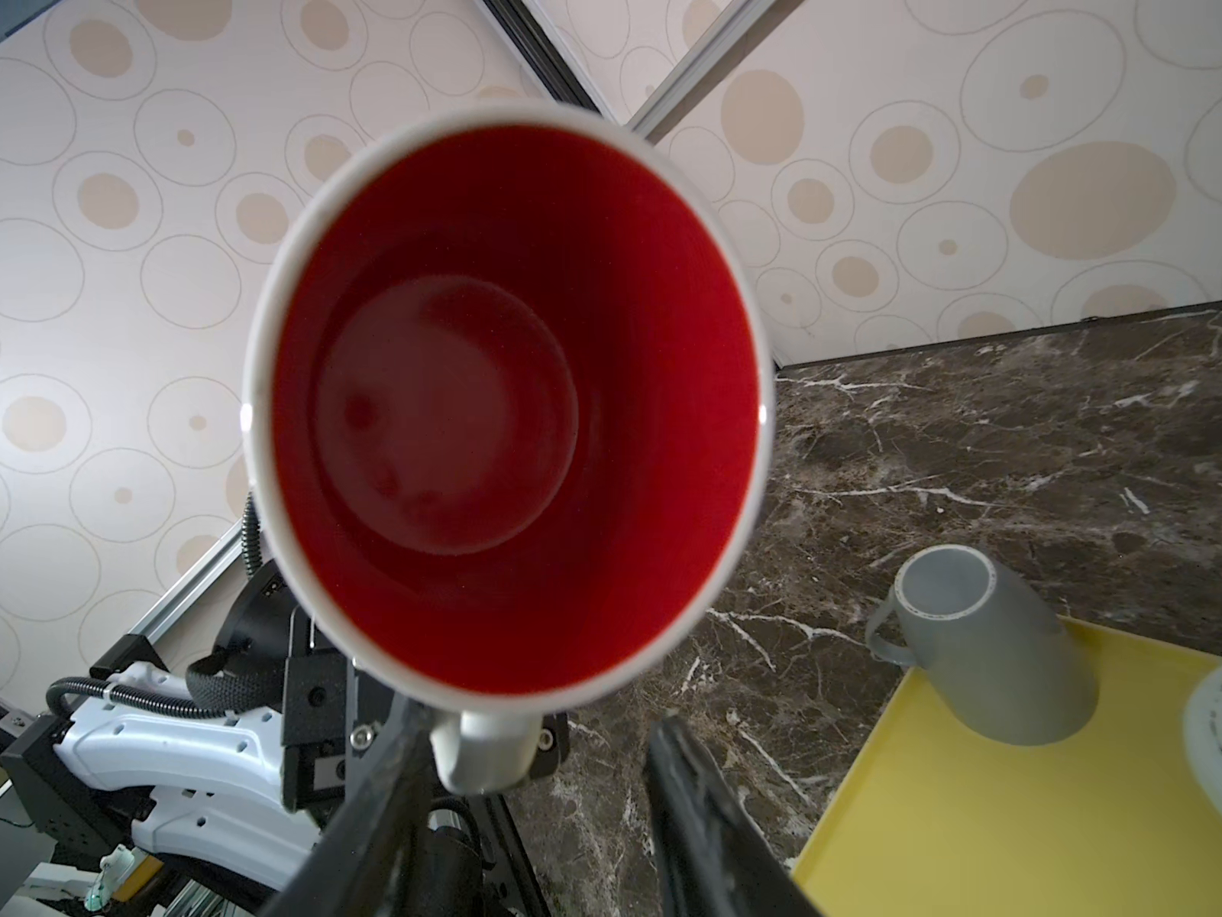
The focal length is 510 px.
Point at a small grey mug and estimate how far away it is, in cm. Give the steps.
Location: (1007, 666)
Edges: (948, 705), (1033, 592)
Size in pixels = √((1033 - 948)² + (705 - 592)²) = 141 px
Real size ≈ 8.5 cm
Distance = focal length × real size / size in pixels = 510 × 8.5 / 141 = 30.7 cm
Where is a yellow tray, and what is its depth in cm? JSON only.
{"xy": [976, 826], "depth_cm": 30.3}
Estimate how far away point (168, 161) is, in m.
0.605
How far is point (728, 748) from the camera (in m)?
0.452
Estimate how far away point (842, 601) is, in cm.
47.1
